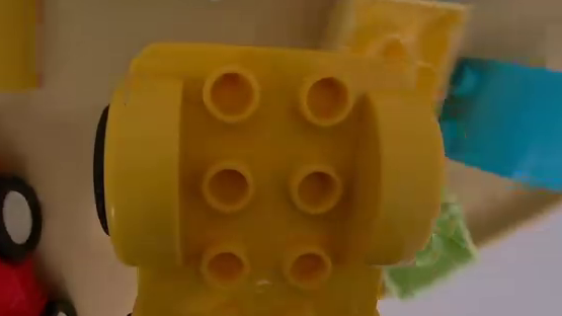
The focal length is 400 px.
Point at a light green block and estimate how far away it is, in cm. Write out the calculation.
Location: (435, 253)
Edge pixels: (399, 297), (465, 222)
Span in the image = √((465 - 399)² + (297 - 222)²) = 100 px
Physical span ≈ 3.4 cm
Depth = focal length · physical span / span in the image = 400 · 3.4 / 100 = 13.6 cm
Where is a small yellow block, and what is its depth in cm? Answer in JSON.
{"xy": [400, 35], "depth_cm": 10.6}
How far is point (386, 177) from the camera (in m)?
0.065
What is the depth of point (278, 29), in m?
0.122
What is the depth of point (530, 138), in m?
0.116
